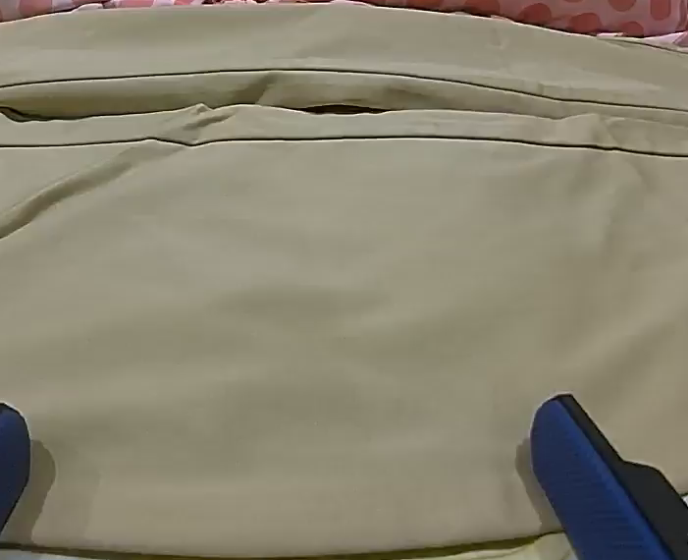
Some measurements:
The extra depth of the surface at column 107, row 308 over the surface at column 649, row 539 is 7 centimetres.
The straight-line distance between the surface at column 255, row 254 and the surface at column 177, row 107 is 12 centimetres.
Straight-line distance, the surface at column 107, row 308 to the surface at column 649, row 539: 13 centimetres.
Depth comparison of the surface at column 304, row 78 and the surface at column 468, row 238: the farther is the surface at column 304, row 78.
